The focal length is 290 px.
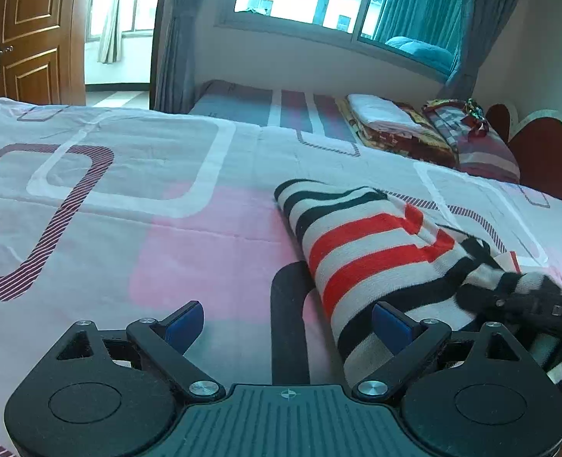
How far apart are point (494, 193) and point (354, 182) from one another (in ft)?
1.190

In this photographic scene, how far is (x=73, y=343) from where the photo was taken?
0.074m

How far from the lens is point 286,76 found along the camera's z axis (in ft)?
5.369

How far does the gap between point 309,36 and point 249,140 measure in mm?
1536

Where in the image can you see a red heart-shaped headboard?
(538,154)

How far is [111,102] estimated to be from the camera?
2.460m

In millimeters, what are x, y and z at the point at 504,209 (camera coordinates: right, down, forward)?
(429, -38, 430)

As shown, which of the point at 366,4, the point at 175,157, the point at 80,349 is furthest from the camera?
the point at 366,4

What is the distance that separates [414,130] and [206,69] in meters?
1.273

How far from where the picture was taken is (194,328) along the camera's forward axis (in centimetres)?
12.7

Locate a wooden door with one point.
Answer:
[31, 34]

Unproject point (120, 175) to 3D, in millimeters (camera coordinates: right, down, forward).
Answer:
(-182, -61, 286)

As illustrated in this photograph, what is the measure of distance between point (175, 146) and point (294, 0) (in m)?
1.829

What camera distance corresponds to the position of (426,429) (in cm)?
4.2

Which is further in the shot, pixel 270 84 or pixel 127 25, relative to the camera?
pixel 127 25

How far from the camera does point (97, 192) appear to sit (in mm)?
258

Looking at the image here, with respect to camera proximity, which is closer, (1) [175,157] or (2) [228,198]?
(2) [228,198]

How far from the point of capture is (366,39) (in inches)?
59.47

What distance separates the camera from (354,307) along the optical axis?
0.155 metres
